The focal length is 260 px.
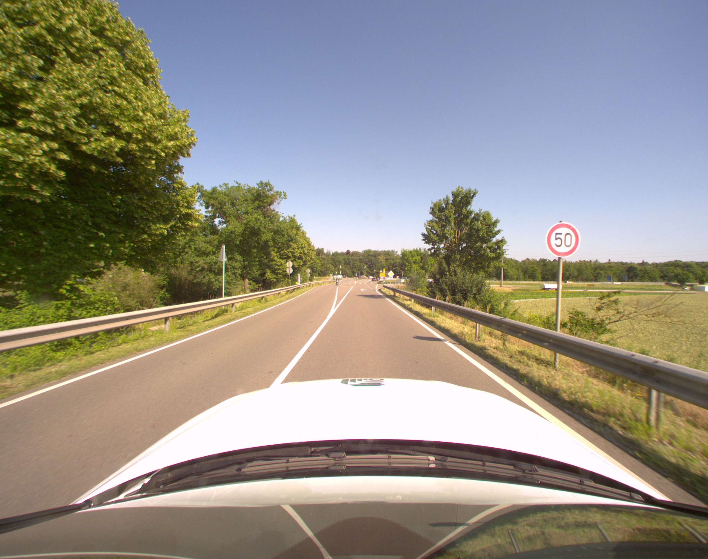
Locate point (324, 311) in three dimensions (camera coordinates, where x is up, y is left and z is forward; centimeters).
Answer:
(-155, 162, 1238)

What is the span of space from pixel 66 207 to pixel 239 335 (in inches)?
197

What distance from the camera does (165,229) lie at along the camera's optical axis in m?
8.92

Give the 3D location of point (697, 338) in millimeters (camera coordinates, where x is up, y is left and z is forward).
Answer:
(-4237, -23830, 18627)

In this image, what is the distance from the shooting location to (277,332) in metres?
7.69

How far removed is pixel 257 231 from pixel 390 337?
1739cm

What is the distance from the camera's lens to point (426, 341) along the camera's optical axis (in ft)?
21.0

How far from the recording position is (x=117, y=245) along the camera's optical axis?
26.1 ft

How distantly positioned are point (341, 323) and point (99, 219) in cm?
768

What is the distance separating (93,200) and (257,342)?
6.11m

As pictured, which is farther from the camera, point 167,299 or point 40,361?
point 167,299

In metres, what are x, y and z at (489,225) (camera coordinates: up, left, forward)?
(3.05, -7.62, 15.45)

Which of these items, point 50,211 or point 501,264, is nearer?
point 50,211

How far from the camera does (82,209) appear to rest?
650cm

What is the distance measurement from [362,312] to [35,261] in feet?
33.2

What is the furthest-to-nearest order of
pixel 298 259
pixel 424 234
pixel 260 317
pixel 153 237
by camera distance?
pixel 298 259, pixel 424 234, pixel 260 317, pixel 153 237

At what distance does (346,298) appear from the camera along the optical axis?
20.2 meters

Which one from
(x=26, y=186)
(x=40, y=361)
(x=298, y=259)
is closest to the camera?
(x=26, y=186)

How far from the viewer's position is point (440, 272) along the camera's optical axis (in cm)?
1679

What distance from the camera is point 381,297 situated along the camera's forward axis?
2074cm

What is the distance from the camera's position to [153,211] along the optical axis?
860cm

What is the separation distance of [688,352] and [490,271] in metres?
11.8

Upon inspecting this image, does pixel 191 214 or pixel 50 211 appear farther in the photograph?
pixel 191 214
